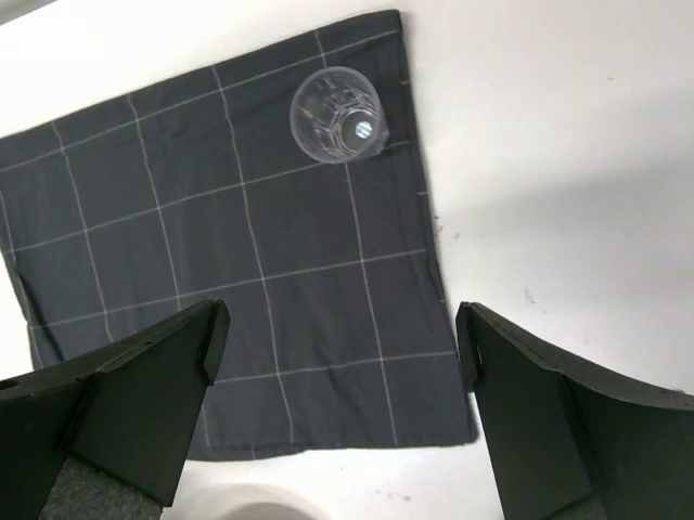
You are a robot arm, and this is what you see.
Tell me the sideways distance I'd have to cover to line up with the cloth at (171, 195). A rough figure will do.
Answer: Measured left/right from the fingertips, the cloth at (171, 195) sits 173 millimeters to the left.
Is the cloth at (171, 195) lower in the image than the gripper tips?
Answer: No.
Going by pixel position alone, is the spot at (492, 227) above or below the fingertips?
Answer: In the picture, the spot at (492, 227) is above the fingertips.
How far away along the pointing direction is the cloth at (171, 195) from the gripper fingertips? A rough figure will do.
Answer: The cloth at (171, 195) lies ahead of the gripper tips, along the gripper axis, by 224 millimeters.
